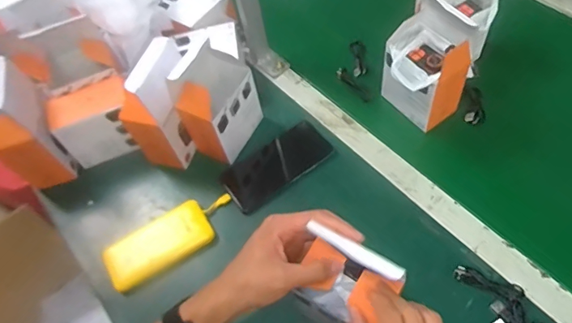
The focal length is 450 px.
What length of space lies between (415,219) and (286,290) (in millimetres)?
238

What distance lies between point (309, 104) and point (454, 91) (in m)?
0.214

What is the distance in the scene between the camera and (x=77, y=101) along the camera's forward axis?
24.49 inches

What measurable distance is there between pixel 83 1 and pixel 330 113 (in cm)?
40.1

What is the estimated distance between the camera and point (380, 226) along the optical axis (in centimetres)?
59.3

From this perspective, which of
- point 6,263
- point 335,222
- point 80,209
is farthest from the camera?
point 6,263

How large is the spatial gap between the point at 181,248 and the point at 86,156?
0.206m

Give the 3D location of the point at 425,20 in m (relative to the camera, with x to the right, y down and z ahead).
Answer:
(0.182, -0.183, 0.584)

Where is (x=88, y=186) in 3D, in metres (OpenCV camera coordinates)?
(-0.293, 0.037, 0.667)

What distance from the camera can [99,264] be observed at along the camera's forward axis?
57.1cm

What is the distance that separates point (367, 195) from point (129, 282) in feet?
1.083

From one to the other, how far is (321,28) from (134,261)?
49.3cm

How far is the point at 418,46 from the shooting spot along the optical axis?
0.612 meters

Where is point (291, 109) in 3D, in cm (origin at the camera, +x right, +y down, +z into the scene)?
(0.8, -8.0, 68.8)

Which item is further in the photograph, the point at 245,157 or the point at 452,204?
the point at 245,157

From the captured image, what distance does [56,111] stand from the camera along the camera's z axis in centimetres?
61.8

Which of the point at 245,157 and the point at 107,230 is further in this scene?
the point at 245,157

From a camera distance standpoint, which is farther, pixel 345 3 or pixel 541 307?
pixel 345 3

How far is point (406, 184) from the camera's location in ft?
1.990

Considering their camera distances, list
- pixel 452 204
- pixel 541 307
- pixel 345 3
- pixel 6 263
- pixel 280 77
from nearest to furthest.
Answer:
1. pixel 541 307
2. pixel 452 204
3. pixel 280 77
4. pixel 345 3
5. pixel 6 263

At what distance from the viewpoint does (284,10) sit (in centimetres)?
82.2

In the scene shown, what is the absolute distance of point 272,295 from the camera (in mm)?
424

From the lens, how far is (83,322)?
1202 mm
